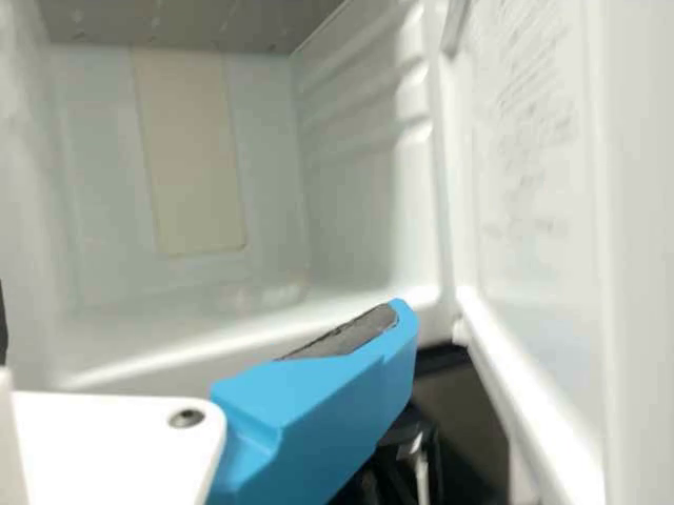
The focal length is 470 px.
### Less than 90 cm between the lens and the beige panel?
yes

